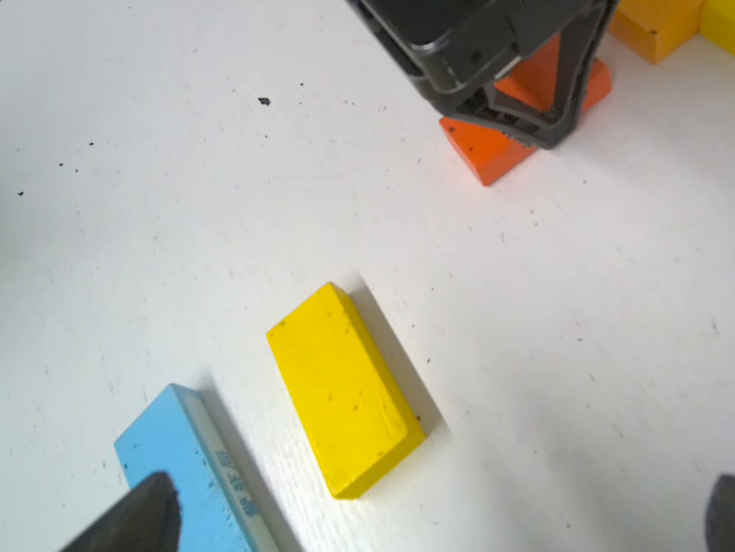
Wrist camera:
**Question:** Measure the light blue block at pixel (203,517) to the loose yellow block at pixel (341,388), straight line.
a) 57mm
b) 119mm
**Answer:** a

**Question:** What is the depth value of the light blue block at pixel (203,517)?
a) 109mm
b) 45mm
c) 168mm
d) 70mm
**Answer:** c

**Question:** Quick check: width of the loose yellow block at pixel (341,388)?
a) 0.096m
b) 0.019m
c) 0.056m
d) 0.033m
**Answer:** d

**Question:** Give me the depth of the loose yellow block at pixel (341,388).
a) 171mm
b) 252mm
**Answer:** a

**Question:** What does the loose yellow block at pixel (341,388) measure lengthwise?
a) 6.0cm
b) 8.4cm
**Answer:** a

